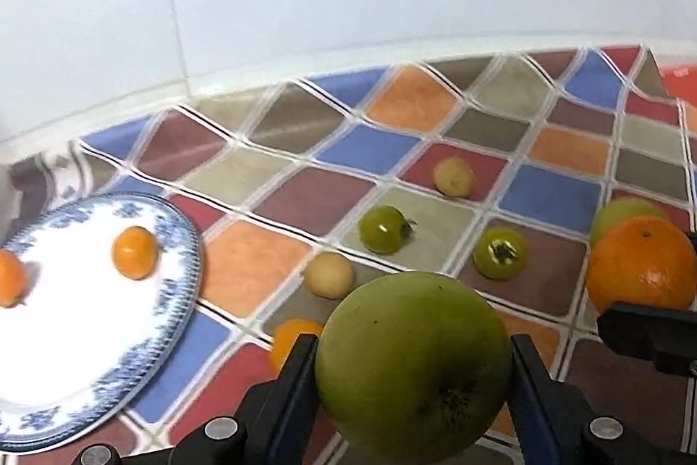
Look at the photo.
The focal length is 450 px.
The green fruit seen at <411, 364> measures 5 centimeters across.
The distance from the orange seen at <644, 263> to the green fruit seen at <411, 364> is 9 centimeters.
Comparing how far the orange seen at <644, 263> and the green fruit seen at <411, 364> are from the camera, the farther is the orange.
